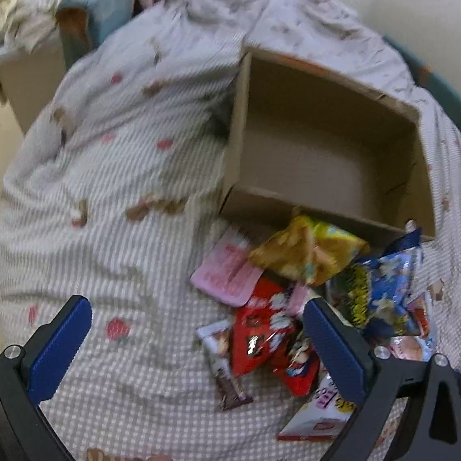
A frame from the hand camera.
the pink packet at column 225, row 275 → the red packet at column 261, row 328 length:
6.8 cm
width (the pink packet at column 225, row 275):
5.7 cm
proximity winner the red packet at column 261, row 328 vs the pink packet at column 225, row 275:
the red packet
